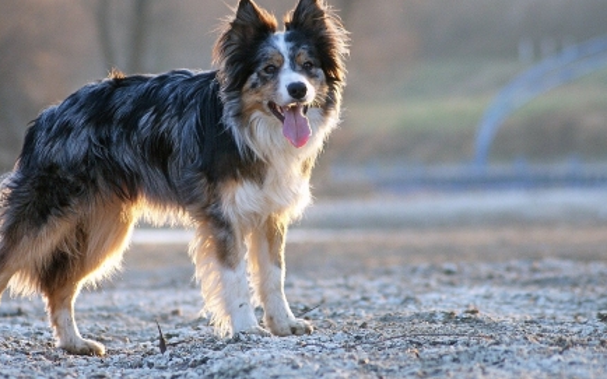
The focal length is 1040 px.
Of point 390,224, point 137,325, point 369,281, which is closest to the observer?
point 137,325

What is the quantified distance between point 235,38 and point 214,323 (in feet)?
6.82

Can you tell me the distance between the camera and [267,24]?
7708mm

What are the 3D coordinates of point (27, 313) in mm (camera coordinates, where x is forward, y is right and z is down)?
(9333, -2499, 1127)

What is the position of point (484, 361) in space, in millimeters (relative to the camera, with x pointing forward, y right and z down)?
(5777, 989, 940)

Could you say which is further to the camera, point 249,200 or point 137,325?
point 137,325

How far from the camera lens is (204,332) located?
7.95 metres

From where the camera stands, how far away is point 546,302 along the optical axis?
8836 mm

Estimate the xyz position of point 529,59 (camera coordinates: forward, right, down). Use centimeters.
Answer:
(7950, 1720, -993)

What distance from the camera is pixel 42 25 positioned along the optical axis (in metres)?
32.8

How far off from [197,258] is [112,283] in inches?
196

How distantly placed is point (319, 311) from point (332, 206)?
22.7 metres

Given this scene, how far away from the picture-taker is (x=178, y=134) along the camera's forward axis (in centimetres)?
749

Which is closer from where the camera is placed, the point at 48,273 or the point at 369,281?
the point at 48,273

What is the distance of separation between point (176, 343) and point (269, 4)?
32.2 metres

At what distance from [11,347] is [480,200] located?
25777 millimetres

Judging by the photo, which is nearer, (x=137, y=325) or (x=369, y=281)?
(x=137, y=325)

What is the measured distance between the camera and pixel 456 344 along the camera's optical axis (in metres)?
6.35

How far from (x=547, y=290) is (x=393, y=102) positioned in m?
65.5

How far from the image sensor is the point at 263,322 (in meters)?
8.19

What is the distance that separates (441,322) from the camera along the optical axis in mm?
7618

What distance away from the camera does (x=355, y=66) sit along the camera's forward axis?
39.6 meters

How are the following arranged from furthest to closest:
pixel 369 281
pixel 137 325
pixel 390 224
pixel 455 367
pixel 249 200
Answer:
pixel 390 224
pixel 369 281
pixel 137 325
pixel 249 200
pixel 455 367
